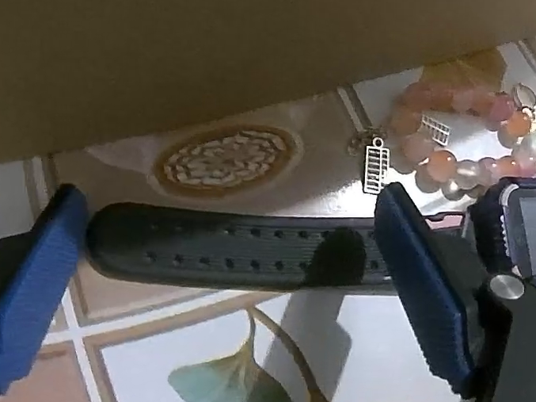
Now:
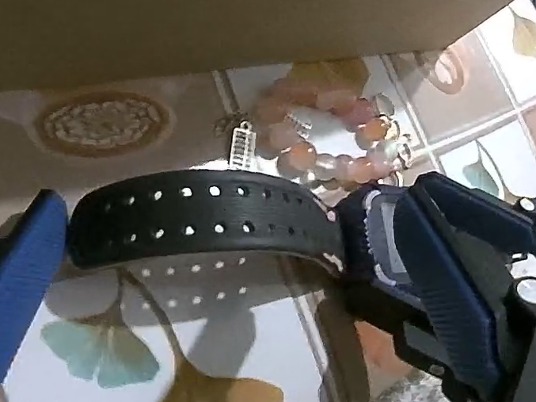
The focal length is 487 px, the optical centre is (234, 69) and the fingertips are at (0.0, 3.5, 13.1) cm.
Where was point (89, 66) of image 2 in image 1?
[199, 104]
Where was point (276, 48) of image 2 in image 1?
[403, 53]
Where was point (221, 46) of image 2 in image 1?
[341, 61]
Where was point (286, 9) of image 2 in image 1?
[402, 10]
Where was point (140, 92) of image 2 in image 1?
[262, 122]
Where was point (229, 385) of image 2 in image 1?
out of view
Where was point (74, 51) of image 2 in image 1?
[177, 93]
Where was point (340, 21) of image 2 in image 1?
[465, 13]
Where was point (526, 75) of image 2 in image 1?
out of view
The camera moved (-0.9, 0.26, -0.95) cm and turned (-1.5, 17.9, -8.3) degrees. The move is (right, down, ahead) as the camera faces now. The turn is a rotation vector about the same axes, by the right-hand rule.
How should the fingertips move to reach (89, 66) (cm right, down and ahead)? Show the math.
Match in image 1: (199, 104)
Lens distortion: too large to triangulate
Depth ≈ 13.3 cm
Right of the camera = (x - centre x) * depth / focal length = (89 - 234) * 13.3 / 487 = -4.0 cm
Down from the camera = (y - centre y) * depth / focal length = (66 - 69) * 13.3 / 487 = -0.1 cm
From the fingertips = (right, down, depth) - fingertips = (-4.0, -0.1, 13.3) - (0.0, 3.5, 13.1) = (-4.0, -3.6, 0.2) cm
Between the fingers? no
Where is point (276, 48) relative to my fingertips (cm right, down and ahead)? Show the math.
Match in image 1: (403, 53)
Lens distortion: too large to triangulate
Depth ≈ 17.1 cm
Right of the camera = (x - centre x) * depth / focal length = (276 - 234) * 17.1 / 487 = 1.5 cm
Down from the camera = (y - centre y) * depth / focal length = (48 - 69) * 17.1 / 487 = -0.7 cm
From the fingertips = (right, down, depth) - fingertips = (1.5, -0.7, 17.1) - (0.0, 3.5, 13.1) = (1.5, -4.2, 4.0) cm
Between the fingers? no
